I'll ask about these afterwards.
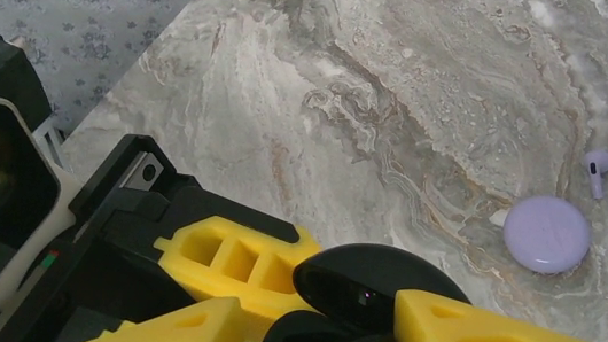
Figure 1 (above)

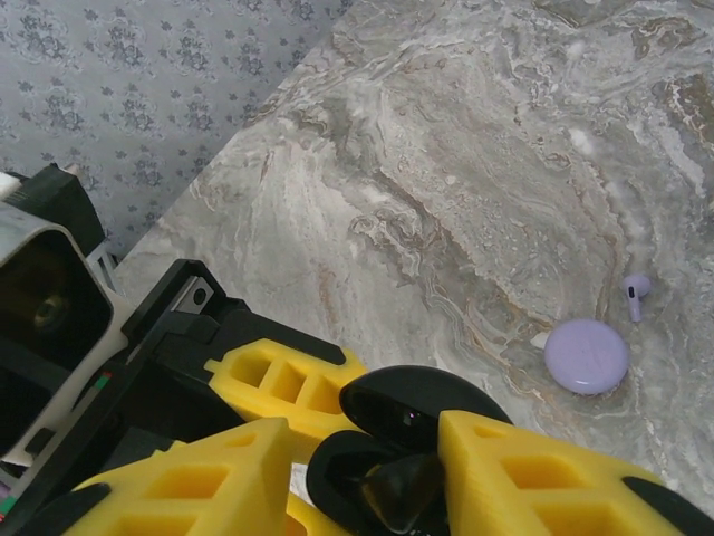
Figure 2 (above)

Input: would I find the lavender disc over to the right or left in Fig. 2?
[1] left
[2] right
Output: 2
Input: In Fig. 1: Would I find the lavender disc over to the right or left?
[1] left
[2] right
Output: 2
